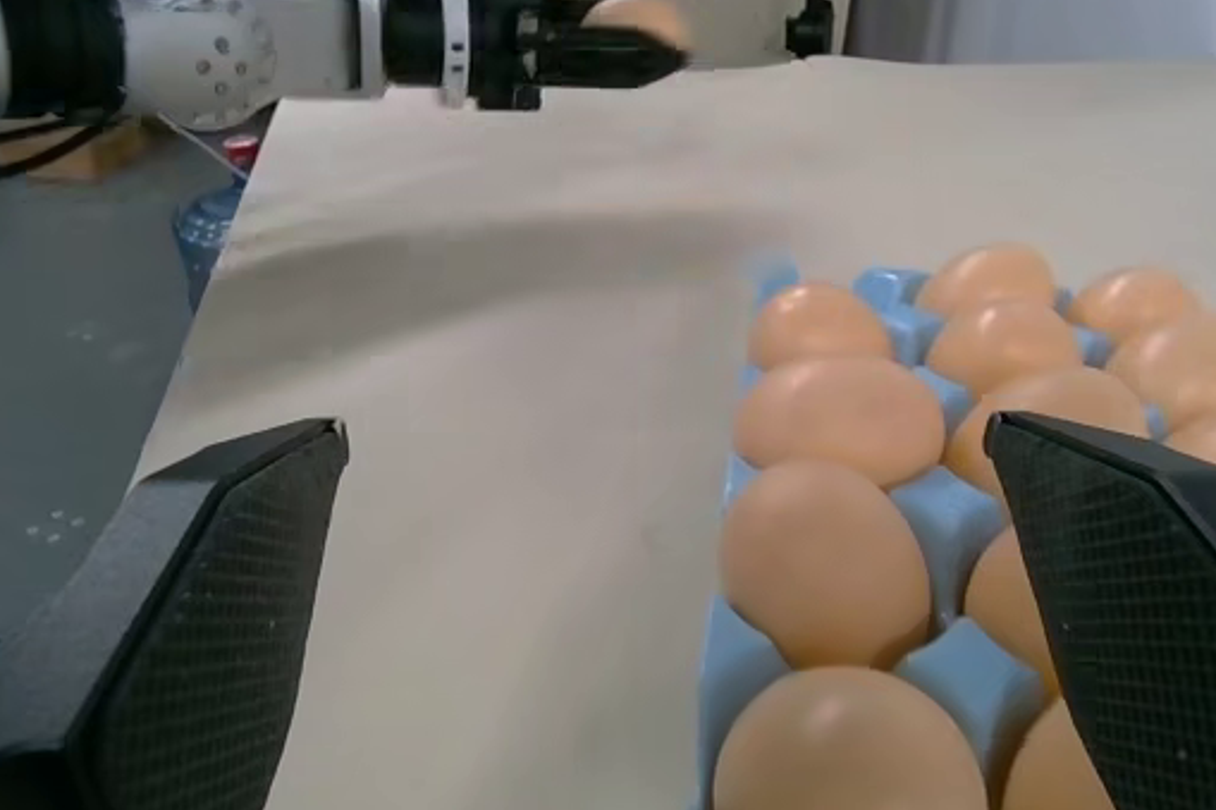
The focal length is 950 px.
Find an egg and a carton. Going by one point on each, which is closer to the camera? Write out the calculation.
Egg: pixel (634, 17), depth ≈ 41.1 cm
Carton: pixel (954, 667), depth ≈ 17.1 cm
Comparison: 17.1 < 41.1
Closer: carton
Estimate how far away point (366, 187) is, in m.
0.490
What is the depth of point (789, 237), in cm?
44.2
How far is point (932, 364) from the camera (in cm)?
27.0
